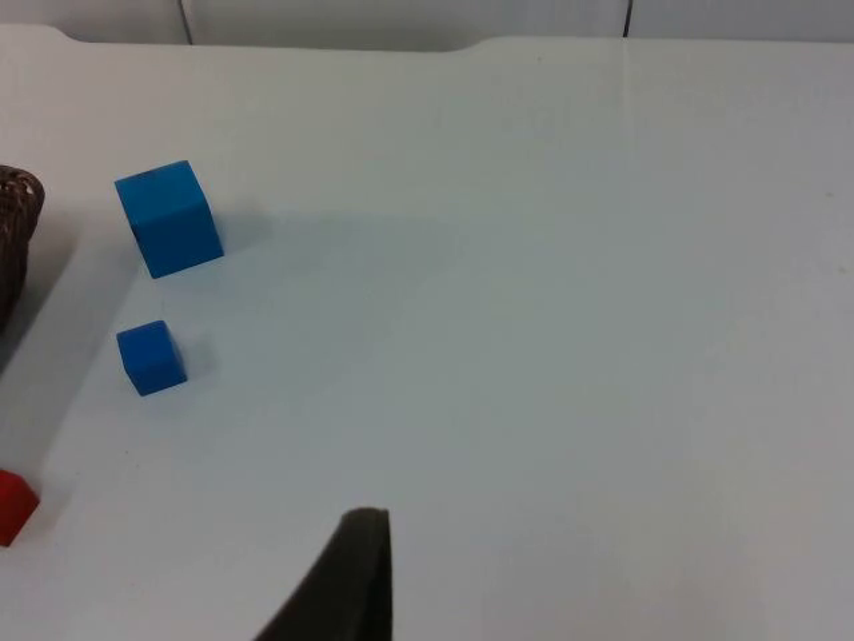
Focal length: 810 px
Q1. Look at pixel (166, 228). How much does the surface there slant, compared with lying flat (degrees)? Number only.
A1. 88

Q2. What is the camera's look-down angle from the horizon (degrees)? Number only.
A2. 49

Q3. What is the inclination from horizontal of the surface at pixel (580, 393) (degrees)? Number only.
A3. 0

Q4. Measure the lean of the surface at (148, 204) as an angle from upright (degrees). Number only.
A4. 89

